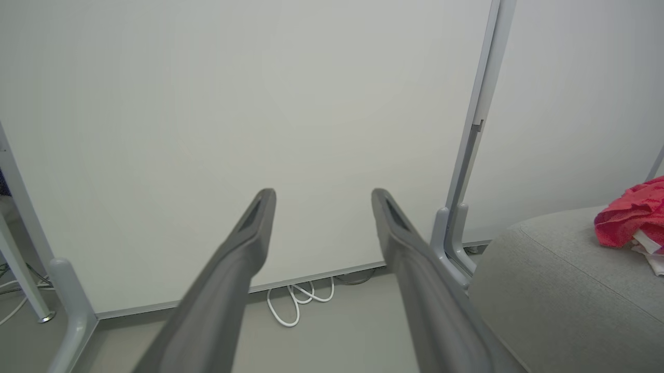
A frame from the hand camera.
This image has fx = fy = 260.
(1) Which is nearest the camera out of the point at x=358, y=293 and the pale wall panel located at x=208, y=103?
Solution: The pale wall panel located at x=208, y=103
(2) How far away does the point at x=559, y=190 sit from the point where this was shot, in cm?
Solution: 91.7 cm
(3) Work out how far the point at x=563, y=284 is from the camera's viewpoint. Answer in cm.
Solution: 39.6 cm
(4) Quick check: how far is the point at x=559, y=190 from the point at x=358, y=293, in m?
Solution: 0.839 m
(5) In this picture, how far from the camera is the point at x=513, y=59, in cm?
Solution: 64.3 cm
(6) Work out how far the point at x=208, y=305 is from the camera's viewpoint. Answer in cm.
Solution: 6.0 cm
